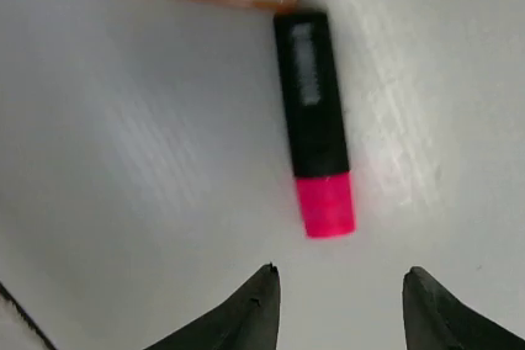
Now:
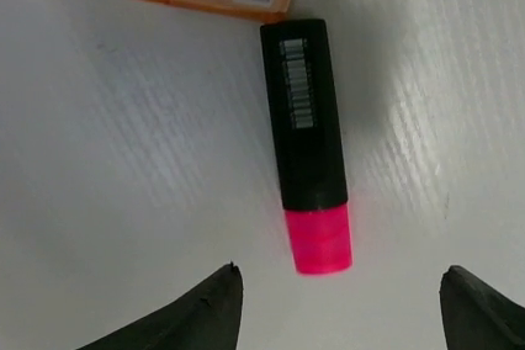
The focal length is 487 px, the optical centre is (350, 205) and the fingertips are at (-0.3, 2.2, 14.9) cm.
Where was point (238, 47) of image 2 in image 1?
[254, 37]
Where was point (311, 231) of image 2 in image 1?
[317, 197]
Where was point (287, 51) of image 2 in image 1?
[296, 35]
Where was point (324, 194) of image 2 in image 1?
[329, 163]
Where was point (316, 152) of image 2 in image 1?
[321, 125]
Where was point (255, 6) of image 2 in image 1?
out of view
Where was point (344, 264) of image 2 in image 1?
[348, 228]
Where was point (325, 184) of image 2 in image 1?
[330, 153]
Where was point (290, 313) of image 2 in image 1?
[301, 278]
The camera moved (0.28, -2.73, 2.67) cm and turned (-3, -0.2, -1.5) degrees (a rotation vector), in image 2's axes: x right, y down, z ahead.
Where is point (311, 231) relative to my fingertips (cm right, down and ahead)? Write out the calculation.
Match in image 1: (317, 197)
Lens distortion: small
Corrected for the turn = (317, 197) rotated by (3, 0.2, 1.5) degrees = (319, 171)
Disparity in y = 171 − 231 = -60 px
Pixels from centre = 171 − 205 = -34 px
Depth = (focal length × move down − pixels from centre × move ahead) / disparity = (487 × (-2.73) − (-34) × 2.67) / (-60) = (-1329.51 − (-90.78)) / (-60) = -1238.73 / (-60) = 20.6 cm
Right of the camera = (x − centre x) × depth / focal length = (311 − 350) × 20.6 / 487 = -1.6 cm
Down from the camera = (y − centre y) × depth / focal length = (231 − 205) × 20.6 / 487 = 1.1 cm
Offset = (right, down, depth) − fingertips = (-1.6, 1.1, 20.6) − (-0.3, 2.2, 14.9) = (-1.3, -1.1, 5.7) cm
If I closed now, would that point be between the fingertips? no
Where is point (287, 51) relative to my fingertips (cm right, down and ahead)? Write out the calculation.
Match in image 1: (296, 35)
Lens distortion: small
Corrected for the turn = (296, 35) rotated by (3, 0.2, 1.5) degrees = (302, 5)
Disparity in y = 5 − 51 = -46 px
Pixels from centre = 5 − 205 = -200 px
Depth = (focal length × move down − pixels from centre × move ahead) / disparity = (487 × (-2.73) − (-200) × 2.67) / (-46) = (-1329.51 − (-534)) / (-46) = -795.51 / (-46) = 17.3 cm
Right of the camera = (x − centre x) × depth / focal length = (287 − 350) × 17.3 / 487 = -2.2 cm
Down from the camera = (y − centre y) × depth / focal length = (51 − 205) × 17.3 / 487 = -5.5 cm
Offset = (right, down, depth) − fingertips = (-2.2, -5.5, 17.3) − (-0.3, 2.2, 14.9) = (-1.9, -7.7, 2.4) cm
If I closed now, would that point be between the fingertips? no
